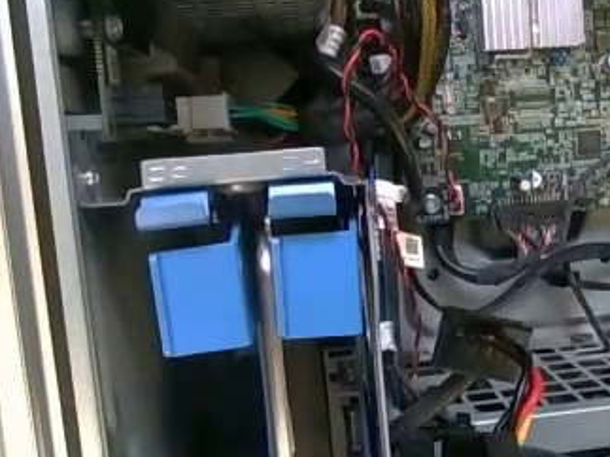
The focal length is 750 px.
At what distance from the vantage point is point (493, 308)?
0.328 meters

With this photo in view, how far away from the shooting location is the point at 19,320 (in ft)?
1.149

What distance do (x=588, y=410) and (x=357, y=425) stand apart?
0.323 feet

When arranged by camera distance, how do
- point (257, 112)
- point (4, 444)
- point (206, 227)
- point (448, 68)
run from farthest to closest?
point (4, 444)
point (448, 68)
point (257, 112)
point (206, 227)

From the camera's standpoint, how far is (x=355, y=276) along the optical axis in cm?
18.7

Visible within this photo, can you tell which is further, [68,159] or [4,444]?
[4,444]

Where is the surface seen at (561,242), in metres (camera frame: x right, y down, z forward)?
(0.112, 0.006, 0.314)

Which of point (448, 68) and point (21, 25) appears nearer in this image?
point (21, 25)

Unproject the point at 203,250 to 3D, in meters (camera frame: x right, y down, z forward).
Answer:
(-0.024, 0.005, 0.187)

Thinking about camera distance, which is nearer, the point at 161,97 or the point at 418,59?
the point at 161,97

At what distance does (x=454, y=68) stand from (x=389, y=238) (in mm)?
89

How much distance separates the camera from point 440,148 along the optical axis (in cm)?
31.7

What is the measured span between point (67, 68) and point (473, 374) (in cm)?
12.8

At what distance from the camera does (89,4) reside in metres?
0.198

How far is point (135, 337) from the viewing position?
0.221 m

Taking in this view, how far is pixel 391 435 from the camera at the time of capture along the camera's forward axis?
20.7 cm

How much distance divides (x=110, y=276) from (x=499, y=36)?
195 millimetres

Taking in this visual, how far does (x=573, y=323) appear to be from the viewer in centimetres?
33.3

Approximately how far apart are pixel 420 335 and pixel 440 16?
141 millimetres

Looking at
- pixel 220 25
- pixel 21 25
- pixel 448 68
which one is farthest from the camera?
pixel 448 68

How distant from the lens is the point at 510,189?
0.319 m

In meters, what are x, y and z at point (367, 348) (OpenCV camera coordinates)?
(0.016, 0.031, 0.194)

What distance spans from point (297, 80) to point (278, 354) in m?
0.146
